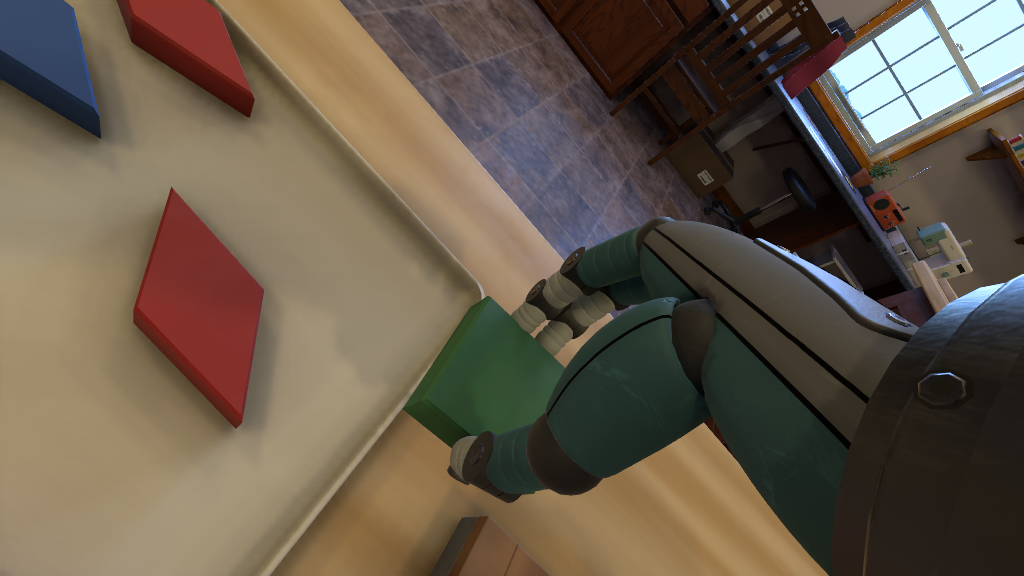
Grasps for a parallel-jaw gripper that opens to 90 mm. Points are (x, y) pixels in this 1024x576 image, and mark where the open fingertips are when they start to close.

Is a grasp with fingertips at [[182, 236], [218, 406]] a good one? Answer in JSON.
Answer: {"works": false, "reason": "too_narrow"}

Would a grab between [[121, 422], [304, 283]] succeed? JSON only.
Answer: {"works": true}

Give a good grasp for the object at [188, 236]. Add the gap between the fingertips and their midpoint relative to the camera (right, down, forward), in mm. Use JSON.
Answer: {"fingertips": [[109, 358], [270, 275]], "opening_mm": 59, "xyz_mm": [-118, 9, 158]}

